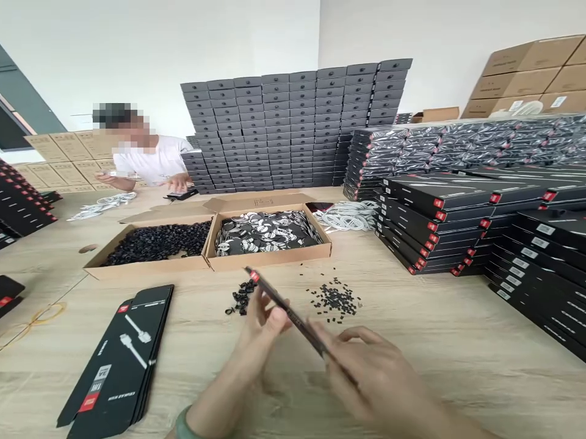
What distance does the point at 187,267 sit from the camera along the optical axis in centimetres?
48.2

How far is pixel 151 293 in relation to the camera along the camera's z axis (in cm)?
41.9

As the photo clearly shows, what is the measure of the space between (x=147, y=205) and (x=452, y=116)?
2.953 m

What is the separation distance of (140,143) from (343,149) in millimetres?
982

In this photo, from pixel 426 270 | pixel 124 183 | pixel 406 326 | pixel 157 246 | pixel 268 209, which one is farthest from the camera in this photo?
pixel 124 183

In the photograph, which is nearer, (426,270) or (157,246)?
(426,270)

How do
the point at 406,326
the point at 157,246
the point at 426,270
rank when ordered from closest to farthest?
the point at 406,326, the point at 426,270, the point at 157,246

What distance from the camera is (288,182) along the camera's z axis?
0.966m

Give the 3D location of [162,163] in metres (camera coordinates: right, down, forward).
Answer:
(-0.811, -0.461, 1.118)

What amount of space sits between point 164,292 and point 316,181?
83.5 cm

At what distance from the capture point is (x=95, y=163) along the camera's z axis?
221.9 centimetres

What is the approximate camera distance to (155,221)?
0.669 m

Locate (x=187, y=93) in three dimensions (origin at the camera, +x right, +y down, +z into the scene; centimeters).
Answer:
(-37.4, -60.1, 64.2)

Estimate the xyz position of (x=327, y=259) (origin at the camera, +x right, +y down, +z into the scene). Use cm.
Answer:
(8.6, 13.8, 52.0)

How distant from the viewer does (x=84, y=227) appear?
0.712 metres

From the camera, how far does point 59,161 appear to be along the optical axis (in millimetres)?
2019

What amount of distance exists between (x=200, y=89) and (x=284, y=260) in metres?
0.821

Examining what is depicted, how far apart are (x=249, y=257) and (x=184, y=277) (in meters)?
0.176

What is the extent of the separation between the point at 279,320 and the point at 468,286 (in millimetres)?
442

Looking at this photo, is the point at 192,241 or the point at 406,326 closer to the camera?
the point at 406,326

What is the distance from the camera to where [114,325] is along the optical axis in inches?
13.66

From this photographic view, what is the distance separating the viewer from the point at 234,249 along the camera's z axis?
0.518 m

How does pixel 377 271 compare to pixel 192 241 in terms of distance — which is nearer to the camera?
pixel 377 271
